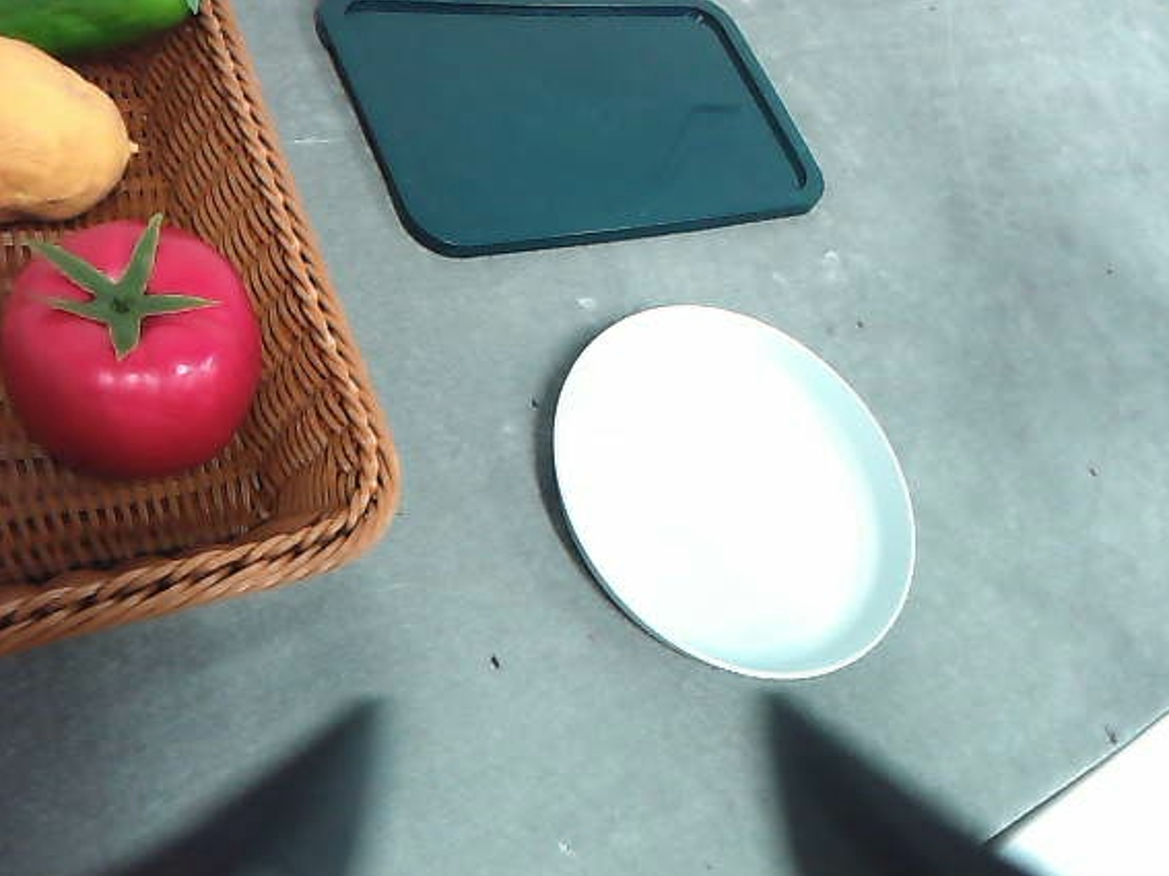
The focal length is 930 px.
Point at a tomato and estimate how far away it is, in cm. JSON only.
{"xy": [130, 376], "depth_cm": 27.7}
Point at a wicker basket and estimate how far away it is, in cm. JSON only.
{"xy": [322, 442], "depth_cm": 32.4}
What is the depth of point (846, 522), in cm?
45.9
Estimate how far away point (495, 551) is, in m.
0.384
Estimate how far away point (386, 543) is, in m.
0.368
